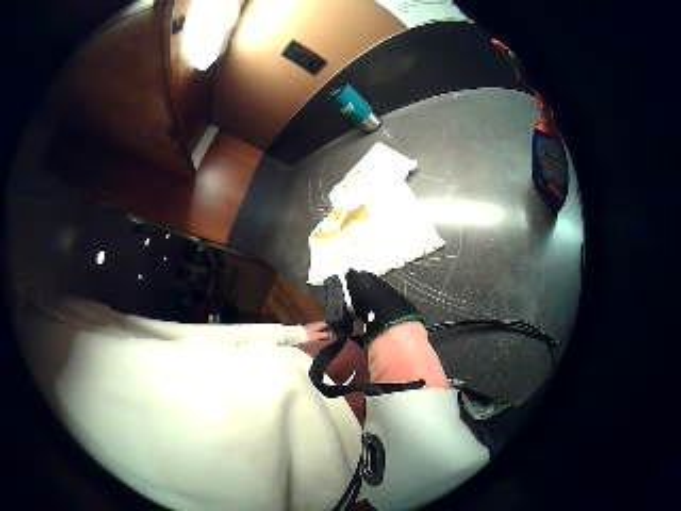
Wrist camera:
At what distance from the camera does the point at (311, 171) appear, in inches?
28.9 inches
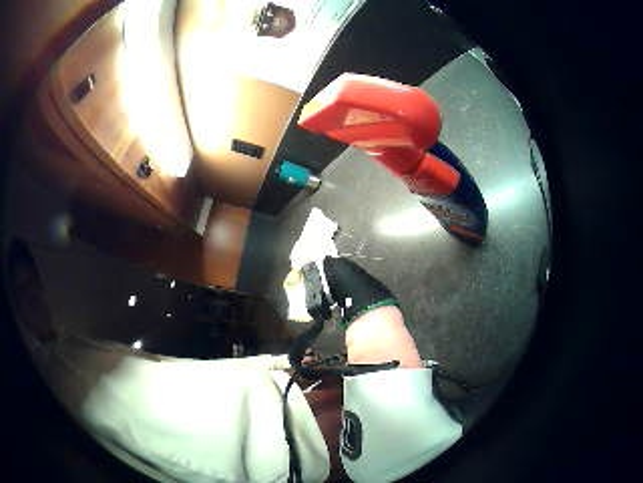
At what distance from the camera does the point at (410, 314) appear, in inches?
7.2 inches
